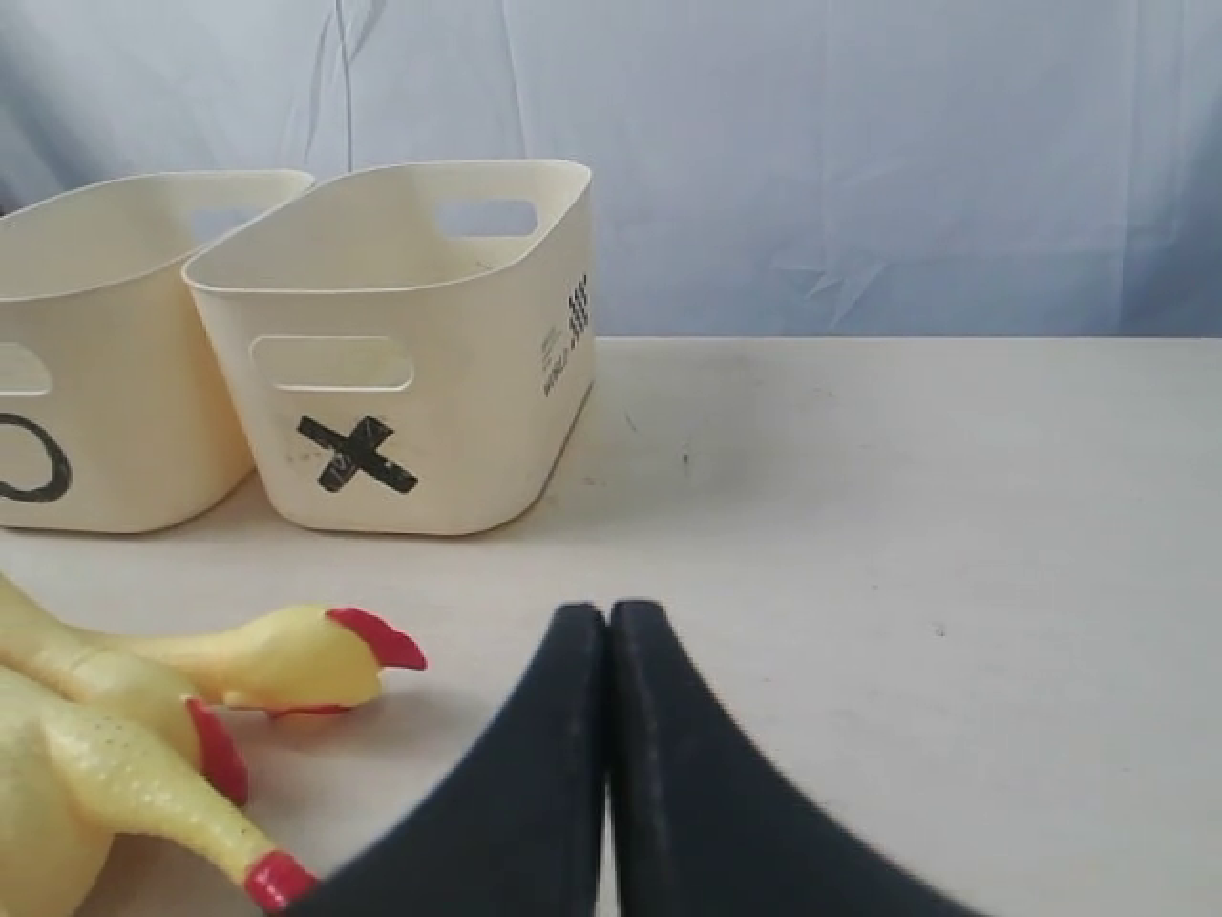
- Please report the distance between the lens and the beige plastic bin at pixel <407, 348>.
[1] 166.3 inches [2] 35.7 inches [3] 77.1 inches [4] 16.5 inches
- [4] 16.5 inches
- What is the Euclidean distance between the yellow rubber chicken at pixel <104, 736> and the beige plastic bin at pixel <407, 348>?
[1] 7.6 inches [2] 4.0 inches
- [1] 7.6 inches
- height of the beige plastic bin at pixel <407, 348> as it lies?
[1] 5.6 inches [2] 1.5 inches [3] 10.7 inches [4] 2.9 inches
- [1] 5.6 inches
